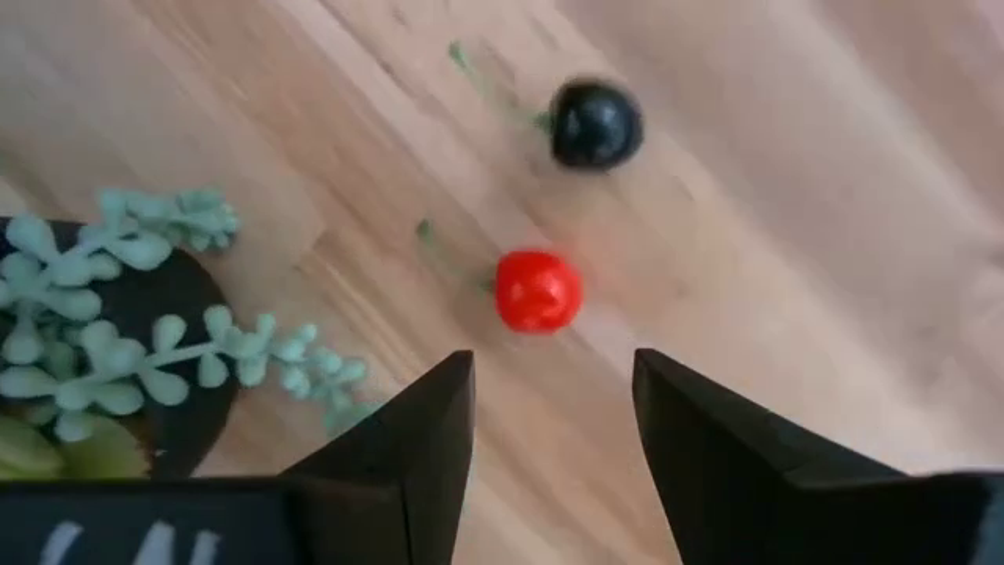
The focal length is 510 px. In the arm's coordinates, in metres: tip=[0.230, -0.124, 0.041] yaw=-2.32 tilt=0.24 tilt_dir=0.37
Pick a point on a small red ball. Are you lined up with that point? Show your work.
Small red ball: pixel (538, 294)
Where the gripper would land: (577, 314)
Gap right in the picture ≈ -0.010 m
Gap up in the picture ≈ 0.007 m
Picture right, in the arm's axes = (cos(yaw), sin(yaw)) = (cos(-2.32), sin(-2.32)) = (-0.681, -0.732)
Picture up, in the arm's axes = (-sin(yaw), cos(yaw)) = (0.732, -0.681)
Move = gap right × picture right + gap up × picture up = -0.010 × (-0.681, -0.732) + 0.007 × (0.732, -0.681) = (0.012, 0.003) m
Goal = tip + move = (0.230, -0.124) + (0.012, 0.003) = (0.242, -0.121) m
Length of the move = √(0.012² + 0.003²) = 0.012 m
Lined up (within 0.02 m)? 0.012 < 0.02, so yes
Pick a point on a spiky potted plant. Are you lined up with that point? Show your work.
Spiky potted plant: pixel (94, 339)
Where the gripper would land: (577, 314)
Gap right in the picture ≈ -0.107 m
Gap up in the picture ≈ 0.002 m
Picture right, in the arm's axes = (cos(yaw), sin(yaw)) = (cos(-2.32), sin(-2.32)) = (-0.681, -0.732)
Picture up, in the arm's axes = (-sin(yaw), cos(yaw)) = (0.732, -0.681)
Move = gap right × picture right + gap up × picture up = -0.107 × (-0.681, -0.732) + 0.002 × (0.732, -0.681) = (0.074, 0.077) m
Goal = tip + move = (0.230, -0.124) + (0.074, 0.077) = (0.304, -0.047) m
Length of the move = √(0.074² + 0.077²) = 0.107 m
Lined up (within 0.02 m)? 0.107 ≥ 0.02, so no
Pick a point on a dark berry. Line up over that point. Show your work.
Dark berry: pixel (596, 124)
Where the gripper would land: (577, 314)
Gap right in the picture ≈ 0.004 m
Gap up in the picture ≈ 0.052 m
Picture right, in the arm's axes = (cos(yaw), sin(yaw)) = (cos(-2.32), sin(-2.32)) = (-0.681, -0.732)
Picture up, in the arm's axes = (-sin(yaw), cos(yaw)) = (0.732, -0.681)
Move = gap right × picture right + gap up × picture up = 0.004 × (-0.681, -0.732) + 0.052 × (0.732, -0.681) = (0.035, -0.038) m
Goal = tip + move = (0.230, -0.124) + (0.035, -0.038) = (0.265, -0.162) m
Length of the move = √(0.035² + (-0.038)²) = 0.052 m
Lined up before the move (within 0.02 m)? 0.052 ≥ 0.02, so no
